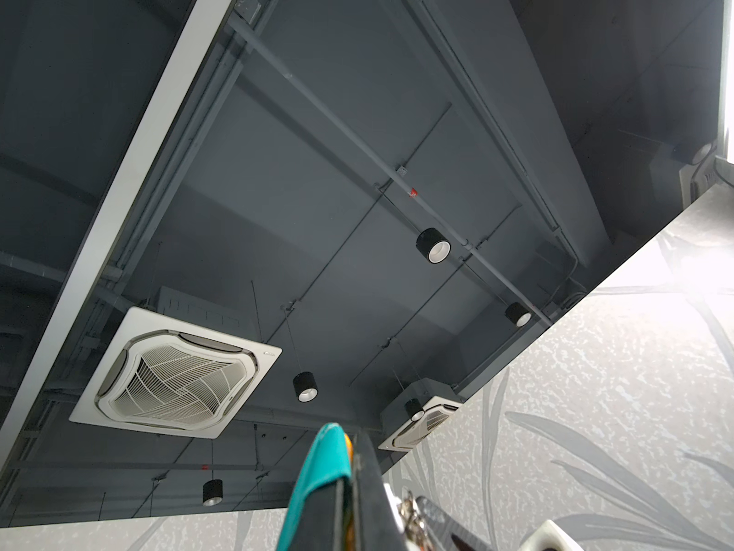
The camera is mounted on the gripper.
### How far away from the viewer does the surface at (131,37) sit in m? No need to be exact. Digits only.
1.6

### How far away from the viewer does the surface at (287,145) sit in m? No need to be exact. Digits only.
2.2

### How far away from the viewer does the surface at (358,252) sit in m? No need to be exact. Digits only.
3.0

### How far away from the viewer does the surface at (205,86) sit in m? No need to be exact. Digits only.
1.4

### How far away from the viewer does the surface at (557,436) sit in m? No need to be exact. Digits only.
0.6

